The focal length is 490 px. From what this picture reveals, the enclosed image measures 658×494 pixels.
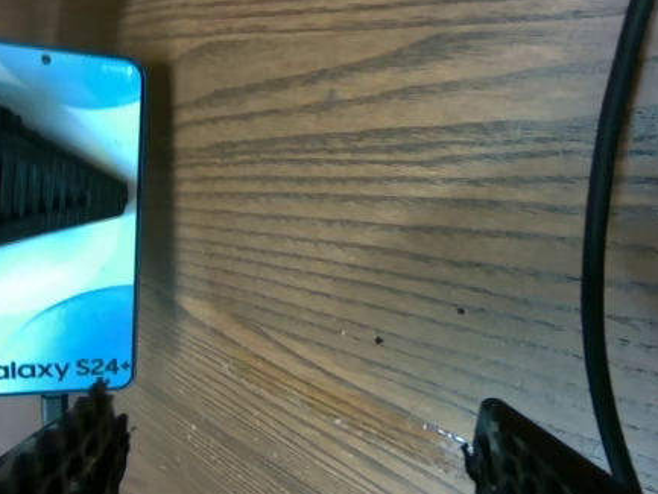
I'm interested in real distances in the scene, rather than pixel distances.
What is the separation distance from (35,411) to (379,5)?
1.552ft

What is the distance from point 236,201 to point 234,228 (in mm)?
13

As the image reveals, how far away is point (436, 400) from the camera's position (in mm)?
174

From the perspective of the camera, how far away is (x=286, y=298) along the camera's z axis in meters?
0.206

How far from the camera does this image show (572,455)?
2.82 inches

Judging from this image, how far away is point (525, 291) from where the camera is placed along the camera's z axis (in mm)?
146

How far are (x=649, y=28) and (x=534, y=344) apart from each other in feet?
0.284

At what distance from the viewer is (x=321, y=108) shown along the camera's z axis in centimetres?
17.1

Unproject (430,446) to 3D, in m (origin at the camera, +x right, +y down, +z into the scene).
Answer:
(0.037, 0.072, 0.181)

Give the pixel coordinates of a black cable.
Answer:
(596,228)

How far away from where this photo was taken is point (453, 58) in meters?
0.141

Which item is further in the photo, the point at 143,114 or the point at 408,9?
the point at 143,114

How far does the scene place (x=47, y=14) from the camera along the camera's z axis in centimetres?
26.1

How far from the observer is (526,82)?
13.1cm

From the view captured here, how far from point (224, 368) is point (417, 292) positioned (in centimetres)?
12.2

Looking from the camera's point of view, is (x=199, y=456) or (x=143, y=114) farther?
(x=199, y=456)

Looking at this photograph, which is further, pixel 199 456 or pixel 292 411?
pixel 199 456

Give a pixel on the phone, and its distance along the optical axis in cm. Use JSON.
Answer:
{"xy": [53, 301], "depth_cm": 21.1}

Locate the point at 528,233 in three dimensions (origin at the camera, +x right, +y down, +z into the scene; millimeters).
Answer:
(56, -4, 141)
